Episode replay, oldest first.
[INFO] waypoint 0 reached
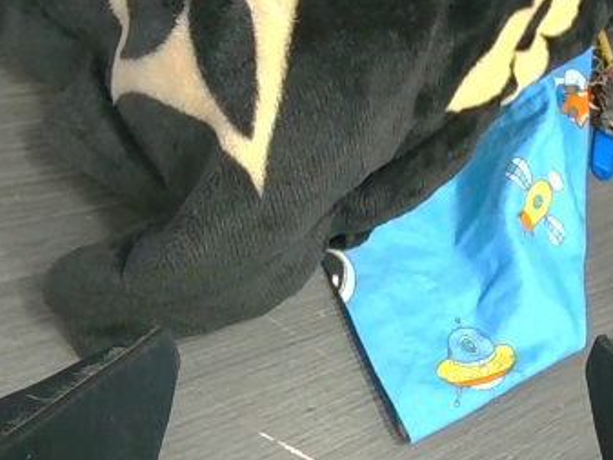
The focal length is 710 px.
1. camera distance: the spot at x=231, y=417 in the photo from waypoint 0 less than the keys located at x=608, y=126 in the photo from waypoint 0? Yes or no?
yes
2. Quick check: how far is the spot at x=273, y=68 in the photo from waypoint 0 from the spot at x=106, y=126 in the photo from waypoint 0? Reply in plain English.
Straight line: 10.2 centimeters.
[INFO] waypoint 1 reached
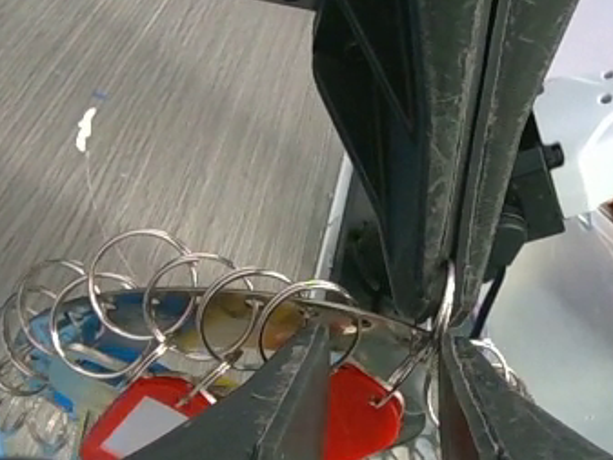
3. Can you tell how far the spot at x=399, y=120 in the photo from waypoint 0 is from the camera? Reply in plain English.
About 30.1 centimeters from the camera.
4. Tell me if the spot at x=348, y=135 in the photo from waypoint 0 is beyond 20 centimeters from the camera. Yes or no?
yes
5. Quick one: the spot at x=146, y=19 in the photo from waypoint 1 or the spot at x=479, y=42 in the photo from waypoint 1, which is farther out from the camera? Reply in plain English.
That would be the spot at x=146, y=19 in the photo from waypoint 1.
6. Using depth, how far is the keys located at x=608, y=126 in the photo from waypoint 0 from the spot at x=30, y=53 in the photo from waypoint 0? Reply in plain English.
~41.2 centimeters
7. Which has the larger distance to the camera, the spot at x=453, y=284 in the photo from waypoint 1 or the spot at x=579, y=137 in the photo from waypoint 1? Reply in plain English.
The spot at x=579, y=137 in the photo from waypoint 1 sits farther back.
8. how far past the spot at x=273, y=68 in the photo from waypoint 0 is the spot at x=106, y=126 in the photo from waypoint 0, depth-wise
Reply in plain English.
Something like 6.8 centimeters.
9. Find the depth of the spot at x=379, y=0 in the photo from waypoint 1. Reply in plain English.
16.2 centimeters or so.
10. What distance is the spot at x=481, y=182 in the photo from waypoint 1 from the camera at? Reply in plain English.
About 14.0 centimeters.
